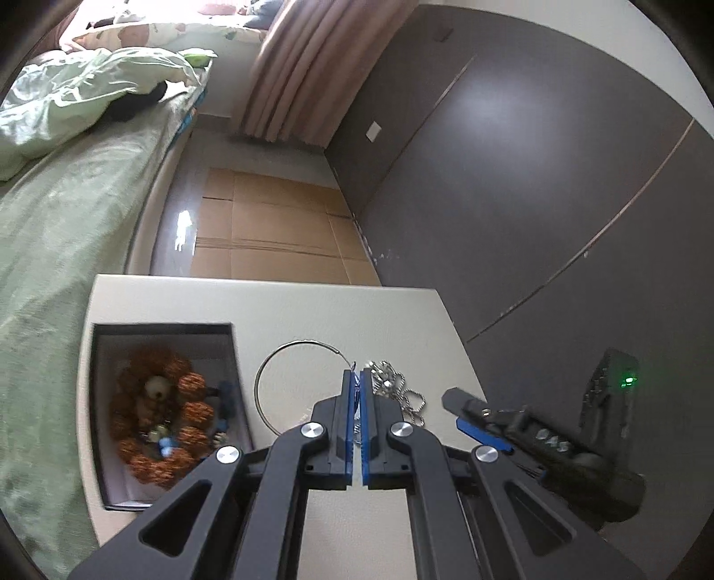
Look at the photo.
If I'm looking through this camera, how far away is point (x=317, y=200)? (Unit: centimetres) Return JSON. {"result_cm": 120.2}
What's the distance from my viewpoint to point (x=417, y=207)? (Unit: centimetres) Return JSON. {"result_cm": 90.1}
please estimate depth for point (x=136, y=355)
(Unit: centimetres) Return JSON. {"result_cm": 14.3}
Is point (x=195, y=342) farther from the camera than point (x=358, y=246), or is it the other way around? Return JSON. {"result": "point (x=358, y=246)"}
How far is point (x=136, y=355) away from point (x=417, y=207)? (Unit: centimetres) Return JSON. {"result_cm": 92.1}
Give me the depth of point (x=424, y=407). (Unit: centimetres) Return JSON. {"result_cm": 27.6}
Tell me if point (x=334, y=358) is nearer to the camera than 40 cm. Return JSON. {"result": true}
